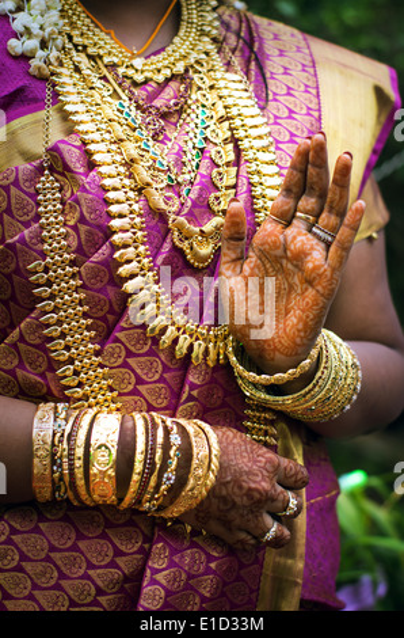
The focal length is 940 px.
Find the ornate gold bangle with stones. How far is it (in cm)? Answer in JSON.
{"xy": [194, 474], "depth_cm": 67.5}
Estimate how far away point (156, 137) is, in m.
0.744
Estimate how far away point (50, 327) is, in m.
0.699
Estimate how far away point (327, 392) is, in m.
0.714
